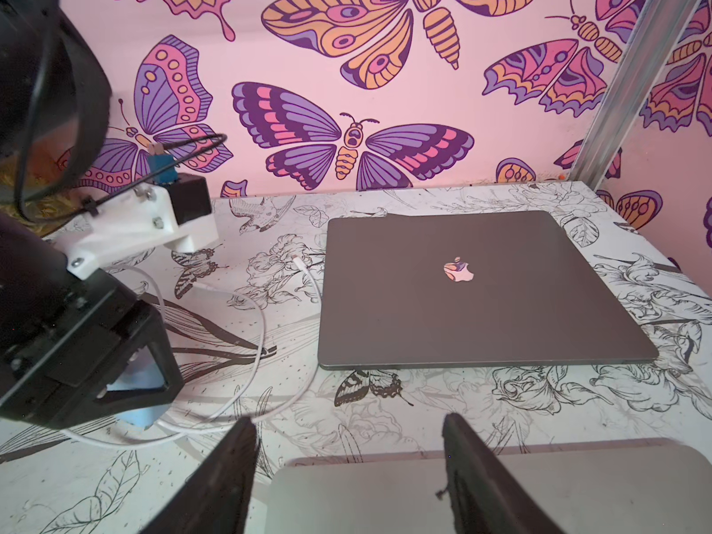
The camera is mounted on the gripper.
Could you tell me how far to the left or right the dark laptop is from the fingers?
right by 14.2 cm
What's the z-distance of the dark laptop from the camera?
32.3 cm
